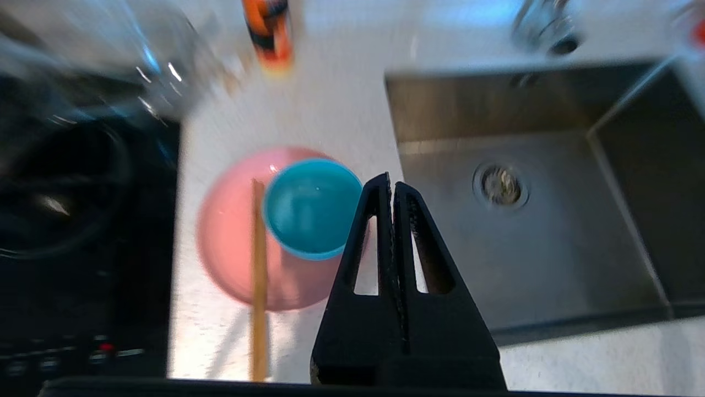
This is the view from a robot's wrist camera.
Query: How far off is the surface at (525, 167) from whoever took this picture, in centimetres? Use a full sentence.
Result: The distance between the lens and the surface at (525, 167) is 73.5cm.
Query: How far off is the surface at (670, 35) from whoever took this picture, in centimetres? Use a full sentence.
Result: The distance between the lens and the surface at (670, 35) is 60.1cm.
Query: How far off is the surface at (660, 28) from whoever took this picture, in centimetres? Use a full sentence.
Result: The distance between the lens and the surface at (660, 28) is 60.7cm.
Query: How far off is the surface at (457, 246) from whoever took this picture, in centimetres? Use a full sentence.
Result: The distance between the lens and the surface at (457, 246) is 66.7cm.
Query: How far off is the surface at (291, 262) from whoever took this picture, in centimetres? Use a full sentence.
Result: The distance between the lens and the surface at (291, 262) is 41.6cm.
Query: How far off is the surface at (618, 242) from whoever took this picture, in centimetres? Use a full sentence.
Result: The distance between the lens and the surface at (618, 242) is 68.5cm.
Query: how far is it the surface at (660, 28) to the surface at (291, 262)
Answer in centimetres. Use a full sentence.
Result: As the crow flies, the surface at (660, 28) to the surface at (291, 262) is 72.9cm.
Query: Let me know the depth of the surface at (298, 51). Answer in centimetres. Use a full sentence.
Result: Relative to the camera, the surface at (298, 51) sits at a depth of 55.2cm.
